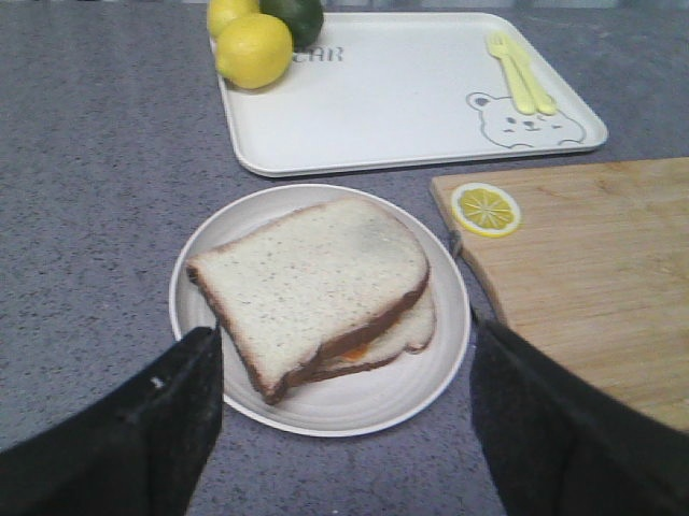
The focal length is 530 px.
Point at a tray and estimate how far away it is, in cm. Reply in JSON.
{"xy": [395, 88], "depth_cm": 57.3}
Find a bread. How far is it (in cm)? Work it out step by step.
Position in the image: (314, 284)
Edges: (228, 333), (407, 228)
Span in pixels = √((407 - 228)² + (333 - 228)²) = 208 px
Physical span ≈ 13.9 cm
Depth = focal length × physical span / span in pixels = 530 × 13.9 / 208 = 35.4 cm
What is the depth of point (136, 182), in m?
0.435
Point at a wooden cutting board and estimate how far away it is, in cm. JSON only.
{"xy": [589, 280], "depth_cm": 40.6}
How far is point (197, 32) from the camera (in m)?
0.597
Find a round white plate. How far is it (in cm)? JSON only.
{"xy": [367, 402], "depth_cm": 33.0}
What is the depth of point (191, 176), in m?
0.446
